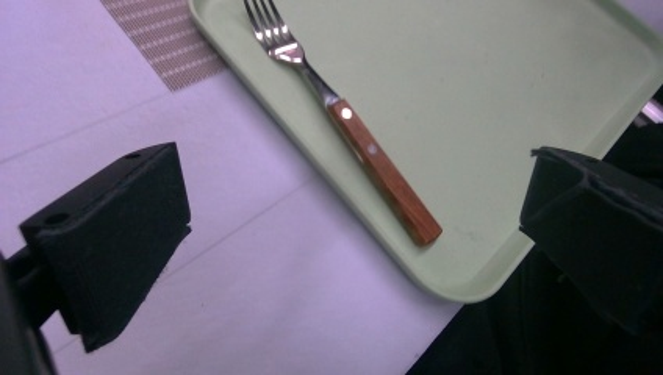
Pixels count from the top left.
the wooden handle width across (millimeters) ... 16
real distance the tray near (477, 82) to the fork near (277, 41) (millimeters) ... 154
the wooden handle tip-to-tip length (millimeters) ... 103
